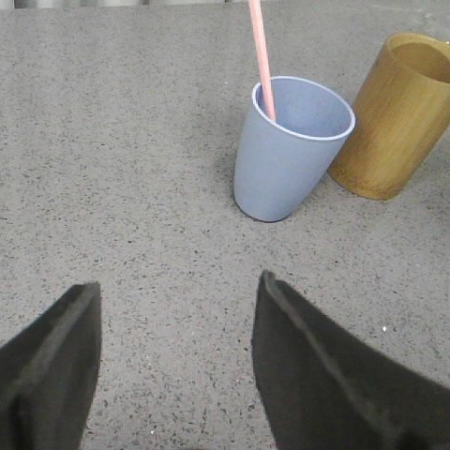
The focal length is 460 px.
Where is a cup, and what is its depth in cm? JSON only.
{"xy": [285, 151], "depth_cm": 32.9}
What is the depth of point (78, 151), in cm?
42.6
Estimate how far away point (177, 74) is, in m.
0.542
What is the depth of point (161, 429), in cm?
27.4
